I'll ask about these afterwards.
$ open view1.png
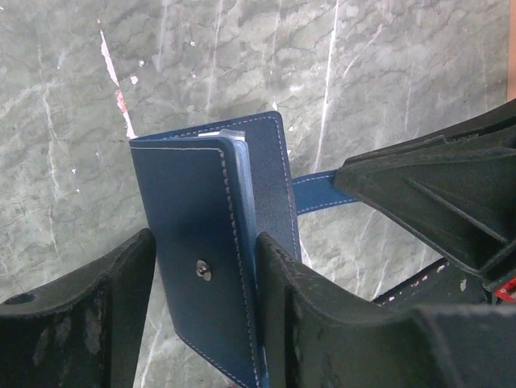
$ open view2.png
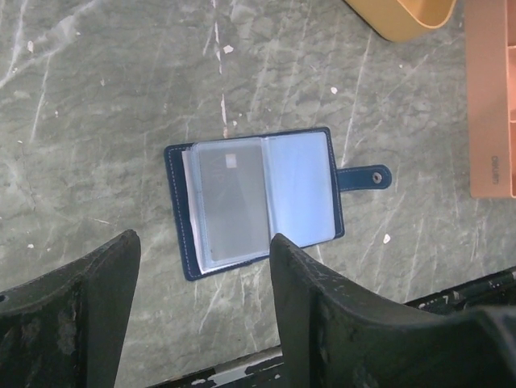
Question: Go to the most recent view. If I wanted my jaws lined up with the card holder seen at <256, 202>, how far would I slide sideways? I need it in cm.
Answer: 3.6 to the right

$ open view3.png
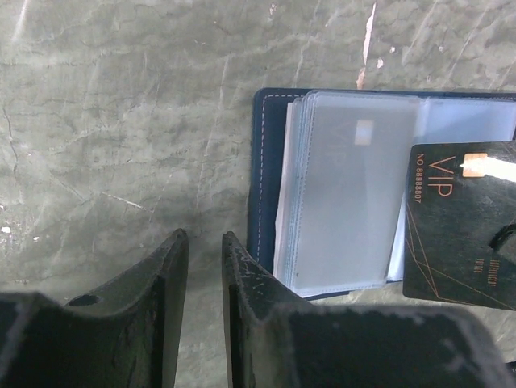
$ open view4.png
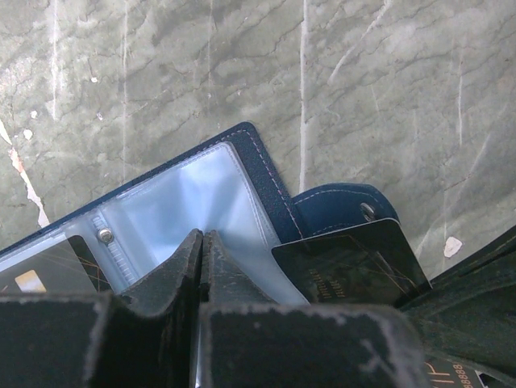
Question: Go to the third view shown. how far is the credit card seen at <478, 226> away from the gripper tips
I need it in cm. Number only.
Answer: 12.8

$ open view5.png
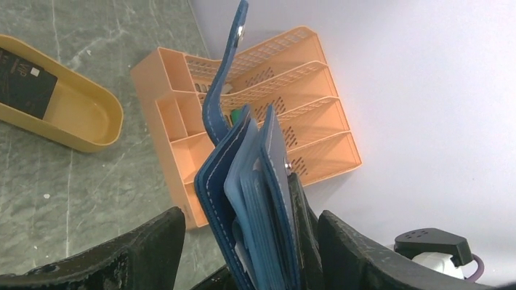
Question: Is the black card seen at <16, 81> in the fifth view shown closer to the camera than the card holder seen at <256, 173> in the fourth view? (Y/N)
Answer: N

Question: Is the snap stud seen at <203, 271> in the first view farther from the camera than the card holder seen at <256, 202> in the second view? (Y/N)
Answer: N

